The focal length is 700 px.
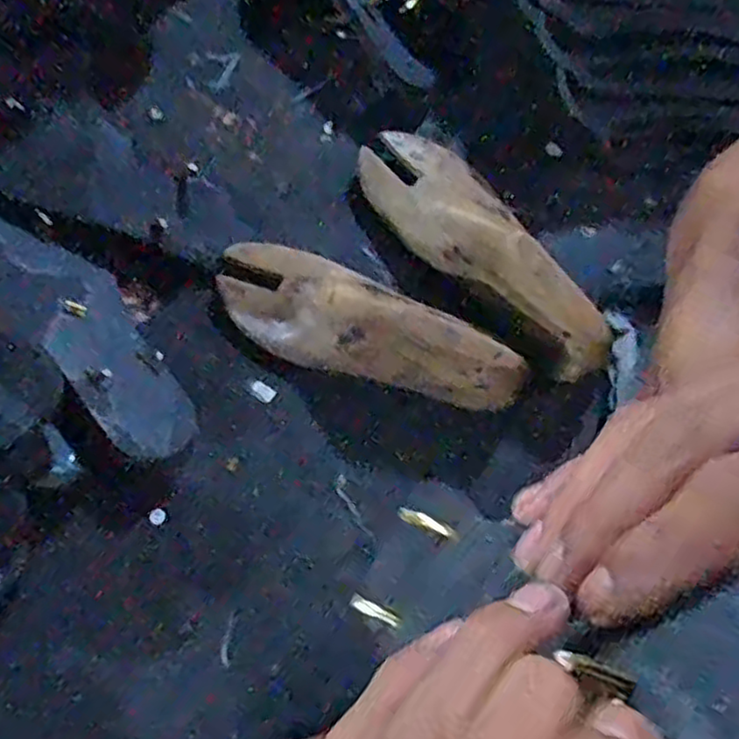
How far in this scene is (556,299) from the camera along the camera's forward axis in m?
0.47

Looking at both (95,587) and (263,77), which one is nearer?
(95,587)

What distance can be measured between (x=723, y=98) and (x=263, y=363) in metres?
0.41

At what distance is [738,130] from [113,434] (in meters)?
0.52

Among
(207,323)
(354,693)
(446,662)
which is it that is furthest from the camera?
(207,323)

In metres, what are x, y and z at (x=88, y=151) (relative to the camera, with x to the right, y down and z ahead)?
(-0.214, -0.167, 0.530)

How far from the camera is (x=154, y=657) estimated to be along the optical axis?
0.48 meters

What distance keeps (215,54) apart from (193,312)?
0.22 m

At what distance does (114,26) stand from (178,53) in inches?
1.99

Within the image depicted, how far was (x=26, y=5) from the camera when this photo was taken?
503 millimetres

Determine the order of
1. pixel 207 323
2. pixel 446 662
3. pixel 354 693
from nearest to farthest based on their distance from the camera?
pixel 446 662 < pixel 354 693 < pixel 207 323

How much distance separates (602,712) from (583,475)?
77 mm

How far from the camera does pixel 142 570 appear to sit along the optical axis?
0.50 metres

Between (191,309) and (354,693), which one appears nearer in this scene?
(354,693)

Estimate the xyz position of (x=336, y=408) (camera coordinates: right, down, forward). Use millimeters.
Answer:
(-25, 29, 526)

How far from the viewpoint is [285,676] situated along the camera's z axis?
48.8 cm

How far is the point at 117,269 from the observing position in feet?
1.75

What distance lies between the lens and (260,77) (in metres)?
0.58

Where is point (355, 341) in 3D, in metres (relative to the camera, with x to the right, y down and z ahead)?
(-0.010, -0.020, 0.492)

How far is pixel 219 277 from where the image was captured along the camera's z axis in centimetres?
52.9

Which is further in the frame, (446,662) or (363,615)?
(363,615)

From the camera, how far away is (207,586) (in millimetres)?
502

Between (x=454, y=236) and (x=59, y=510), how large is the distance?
33.9 cm
